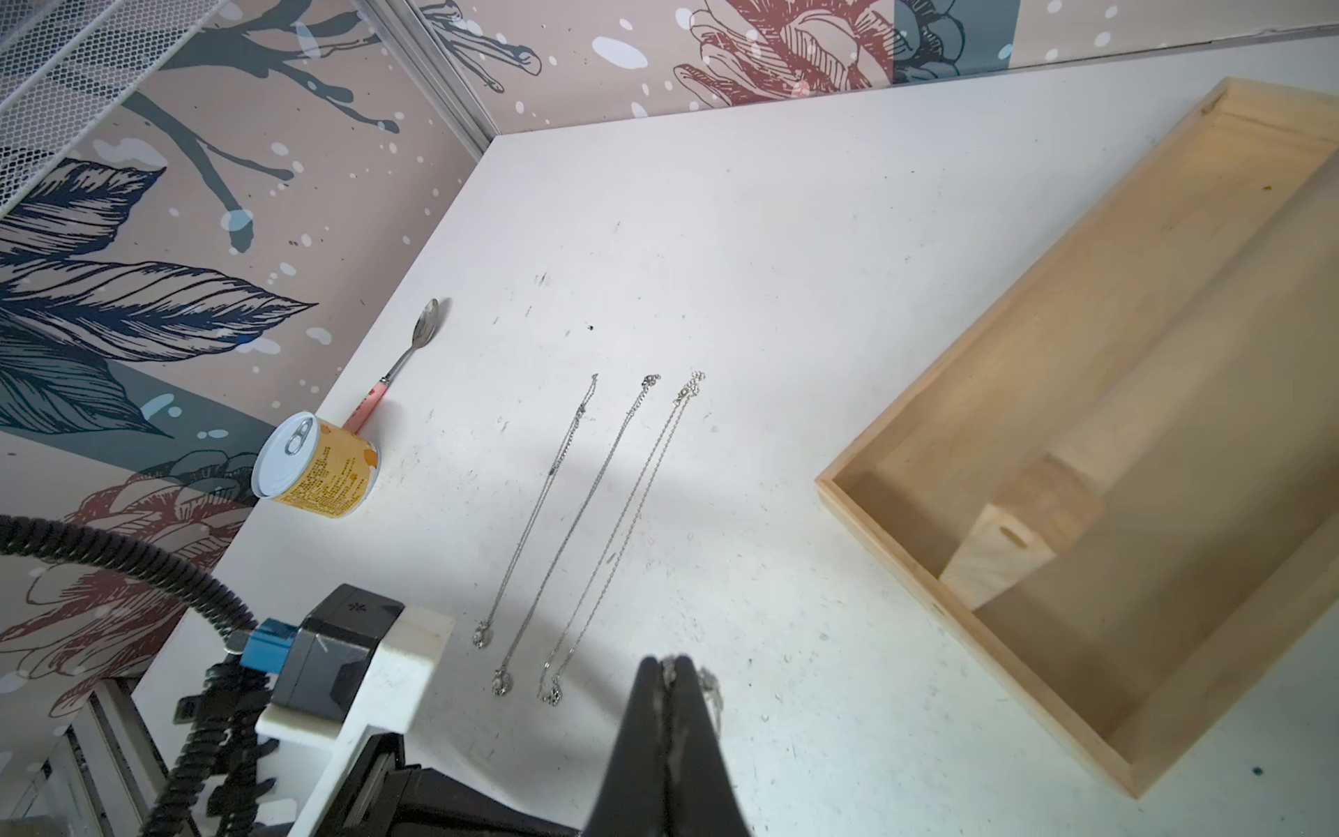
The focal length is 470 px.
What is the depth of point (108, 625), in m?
0.469
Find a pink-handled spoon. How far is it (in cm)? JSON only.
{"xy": [425, 326], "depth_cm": 50.4}
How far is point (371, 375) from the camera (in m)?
0.519
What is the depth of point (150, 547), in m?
0.158
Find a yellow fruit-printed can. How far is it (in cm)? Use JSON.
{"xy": [314, 472], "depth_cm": 39.4}
